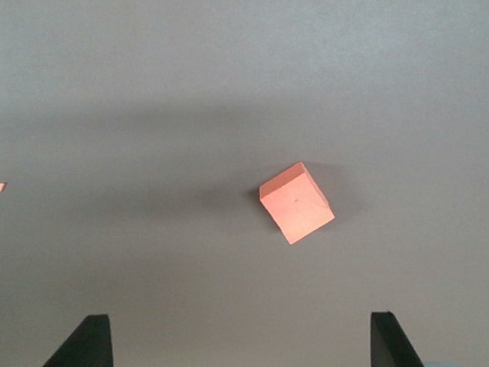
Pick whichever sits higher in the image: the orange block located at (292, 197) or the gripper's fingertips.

The orange block located at (292, 197).

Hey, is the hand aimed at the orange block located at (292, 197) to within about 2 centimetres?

Nope.

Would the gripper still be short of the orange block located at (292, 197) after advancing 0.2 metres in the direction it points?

Yep.

